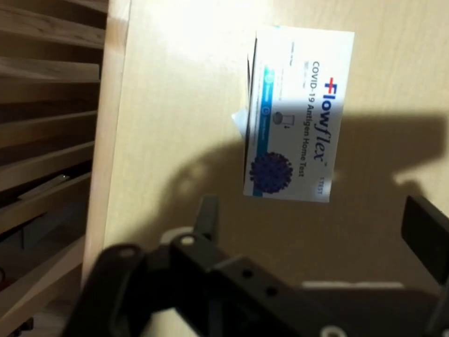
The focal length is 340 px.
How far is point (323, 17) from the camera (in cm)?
30.5
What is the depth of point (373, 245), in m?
0.357
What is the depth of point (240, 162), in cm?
34.3
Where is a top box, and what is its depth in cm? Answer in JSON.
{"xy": [296, 116], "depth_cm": 32.8}
